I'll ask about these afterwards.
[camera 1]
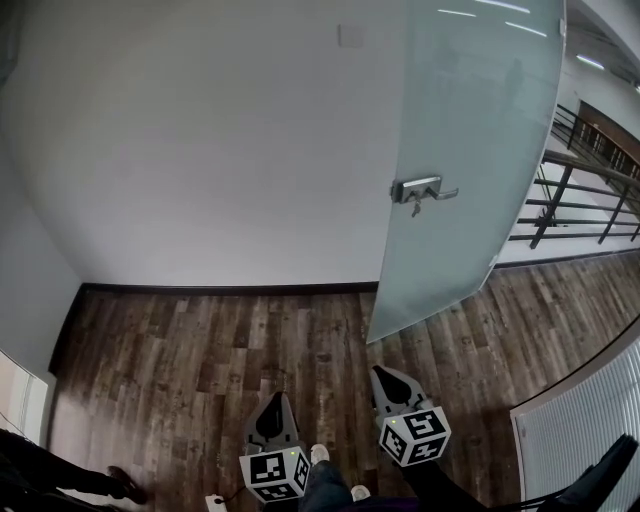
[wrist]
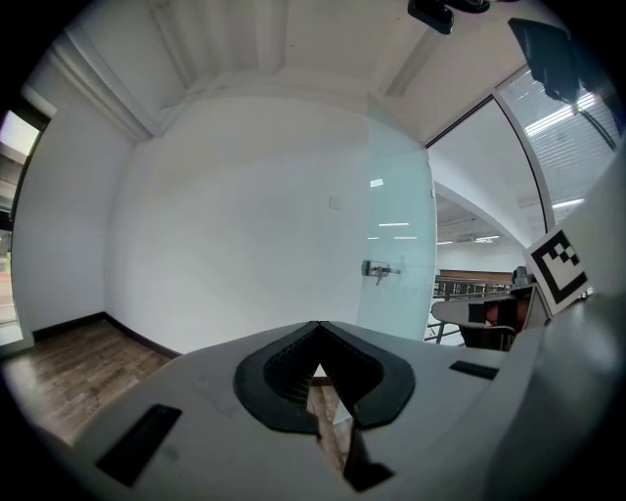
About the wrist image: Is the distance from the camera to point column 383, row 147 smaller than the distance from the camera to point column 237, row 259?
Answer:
nope
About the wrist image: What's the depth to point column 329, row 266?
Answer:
103.9 cm
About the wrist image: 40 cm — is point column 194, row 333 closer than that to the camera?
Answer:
nope
